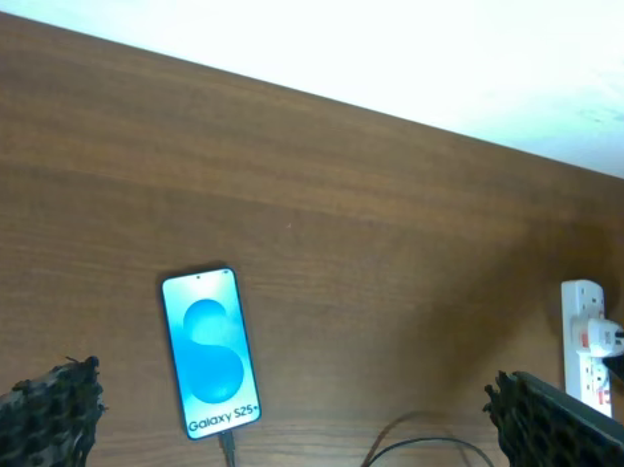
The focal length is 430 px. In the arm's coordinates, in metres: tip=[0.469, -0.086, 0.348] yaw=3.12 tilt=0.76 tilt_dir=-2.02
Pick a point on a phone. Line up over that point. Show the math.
Phone: at (205, 319)
Going straight down, the gripper lands at: (169, 349)
Gap right in the picture ≈ 0.031 m
Gap up in the picture ≈ 0.030 m
Picture right, in the arm's axes = (cos(yaw), sin(yaw)) = (cos(3.12), sin(3.12)) = (-1.000, 0.022)
Picture up, in the arm's axes = (-sin(yaw), cos(yaw)) = (-0.022, -1.000)
Move = gap right · picture right + gap up · picture up = 0.031 · (-1.000, 0.022) + 0.030 · (-0.022, -1.000) = (-0.032, -0.029) m
Goal = tip + move = (0.469, -0.086) + (-0.032, -0.029) = (0.437, -0.115) m
Distance to move = √((-0.032)² + (-0.029)²) = 0.043 m
Already lined up (within 0.02 m)? 0.043 ≥ 0.02, so no
